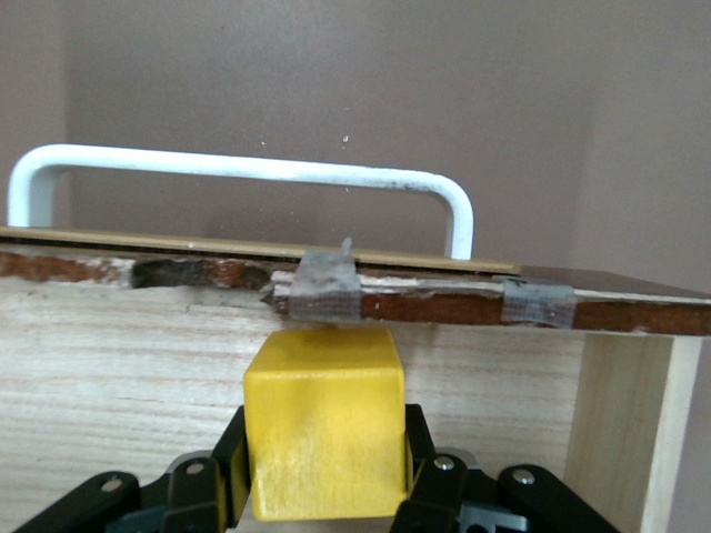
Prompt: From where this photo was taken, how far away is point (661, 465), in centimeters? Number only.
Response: 14.9

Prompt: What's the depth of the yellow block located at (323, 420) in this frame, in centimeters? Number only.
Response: 13.7

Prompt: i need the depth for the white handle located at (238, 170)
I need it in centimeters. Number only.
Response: 14.7

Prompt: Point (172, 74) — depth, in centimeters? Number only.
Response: 27.7

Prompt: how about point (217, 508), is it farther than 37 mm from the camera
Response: yes

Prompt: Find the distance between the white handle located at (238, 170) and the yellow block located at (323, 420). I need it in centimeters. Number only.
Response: 8.8

